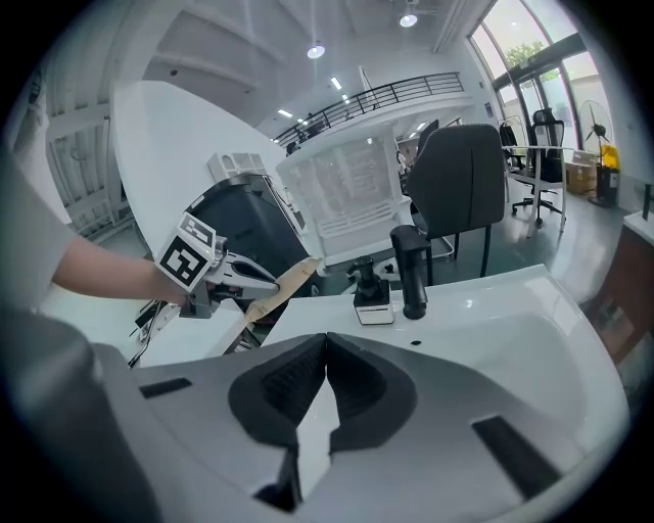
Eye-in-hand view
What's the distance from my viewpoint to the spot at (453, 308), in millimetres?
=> about 238 millimetres
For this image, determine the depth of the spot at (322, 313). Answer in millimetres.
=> about 376 millimetres
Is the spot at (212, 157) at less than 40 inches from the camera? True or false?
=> false
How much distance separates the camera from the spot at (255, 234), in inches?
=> about 33 inches
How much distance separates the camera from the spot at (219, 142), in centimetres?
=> about 181 centimetres
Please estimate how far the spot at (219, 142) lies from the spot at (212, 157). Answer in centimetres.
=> about 48 centimetres
